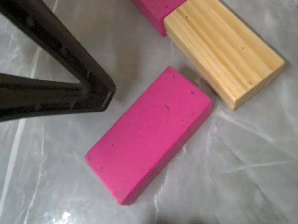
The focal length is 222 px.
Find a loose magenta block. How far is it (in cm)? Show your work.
Position in the image: (149, 134)
Edge pixels: (104, 185), (193, 84)
Size in the image = sqrt((193 - 104)**2 + (185 - 84)**2) = 135 px
Actual size ~ 5.9 cm
Depth = focal length * actual size / size in the image = 222 * 5.9 / 135 = 9.7 cm
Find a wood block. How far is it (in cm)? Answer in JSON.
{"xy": [224, 49], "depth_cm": 10.9}
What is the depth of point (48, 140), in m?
0.131
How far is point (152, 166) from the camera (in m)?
0.098
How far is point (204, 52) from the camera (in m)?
0.111
